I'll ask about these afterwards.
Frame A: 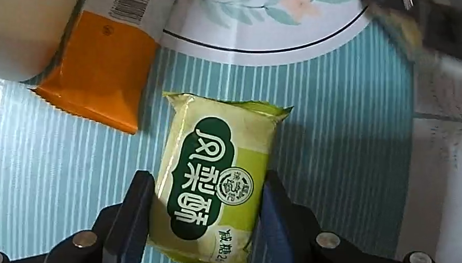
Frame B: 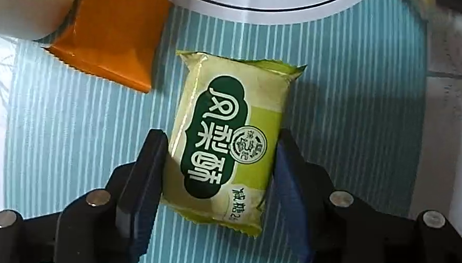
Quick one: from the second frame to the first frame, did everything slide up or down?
down
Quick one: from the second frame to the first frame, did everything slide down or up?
down
